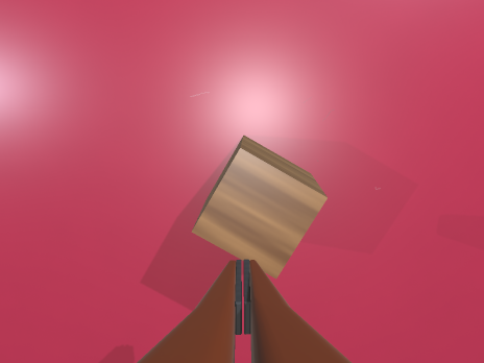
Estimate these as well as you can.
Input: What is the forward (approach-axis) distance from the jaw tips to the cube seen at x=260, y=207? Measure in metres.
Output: Estimated 0.034 metres.
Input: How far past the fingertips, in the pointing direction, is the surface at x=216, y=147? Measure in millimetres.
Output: 77 millimetres along the approach axis.
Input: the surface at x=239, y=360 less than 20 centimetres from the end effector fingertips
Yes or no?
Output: Yes
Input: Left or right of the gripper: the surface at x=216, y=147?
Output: Left, judging by the image.
